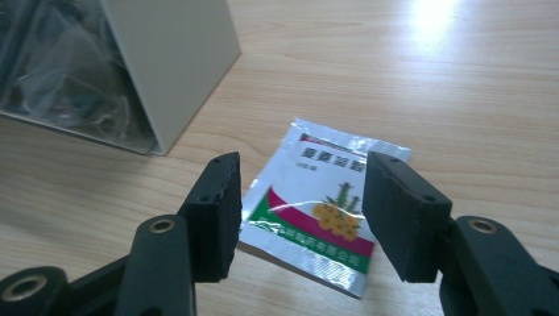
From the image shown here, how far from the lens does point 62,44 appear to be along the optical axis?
137mm

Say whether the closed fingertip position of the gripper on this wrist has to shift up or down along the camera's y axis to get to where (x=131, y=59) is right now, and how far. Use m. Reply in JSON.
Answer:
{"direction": "up", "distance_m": 0.060}

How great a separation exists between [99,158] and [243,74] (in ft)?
0.41

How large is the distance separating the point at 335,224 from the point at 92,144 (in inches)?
7.50

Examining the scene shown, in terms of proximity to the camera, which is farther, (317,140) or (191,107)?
(191,107)

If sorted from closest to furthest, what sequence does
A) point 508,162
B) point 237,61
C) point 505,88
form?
point 508,162 → point 505,88 → point 237,61

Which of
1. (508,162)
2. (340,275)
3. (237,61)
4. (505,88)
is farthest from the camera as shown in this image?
(237,61)

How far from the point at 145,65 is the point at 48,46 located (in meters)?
0.04

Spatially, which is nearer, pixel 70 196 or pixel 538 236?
pixel 538 236

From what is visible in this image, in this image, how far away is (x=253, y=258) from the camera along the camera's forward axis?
0.14 meters

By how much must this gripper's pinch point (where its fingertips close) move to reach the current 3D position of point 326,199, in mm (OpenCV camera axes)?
(14, 14, 29)

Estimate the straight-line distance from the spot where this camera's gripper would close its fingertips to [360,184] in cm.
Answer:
4.4

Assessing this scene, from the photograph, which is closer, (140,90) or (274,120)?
(140,90)

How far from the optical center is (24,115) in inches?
4.96

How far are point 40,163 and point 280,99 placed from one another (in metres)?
0.18

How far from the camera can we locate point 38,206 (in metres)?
0.18

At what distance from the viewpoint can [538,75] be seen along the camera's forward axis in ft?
0.59

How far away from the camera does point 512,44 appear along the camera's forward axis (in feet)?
0.66

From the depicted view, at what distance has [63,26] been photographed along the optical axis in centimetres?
13.6

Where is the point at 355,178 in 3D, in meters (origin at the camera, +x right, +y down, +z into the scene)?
(0.039, 0.011, 0.145)

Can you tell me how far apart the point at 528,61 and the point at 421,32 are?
75mm

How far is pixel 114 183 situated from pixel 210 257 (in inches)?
5.78

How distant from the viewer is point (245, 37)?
0.28 m

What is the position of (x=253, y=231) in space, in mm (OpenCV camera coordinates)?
(-12, 36, 142)

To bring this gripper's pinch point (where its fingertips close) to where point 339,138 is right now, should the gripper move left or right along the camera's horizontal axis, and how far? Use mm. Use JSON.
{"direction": "right", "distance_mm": 26}

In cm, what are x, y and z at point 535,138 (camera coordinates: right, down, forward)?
(13.8, -1.0, 15.2)

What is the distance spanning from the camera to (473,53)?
0.20 m
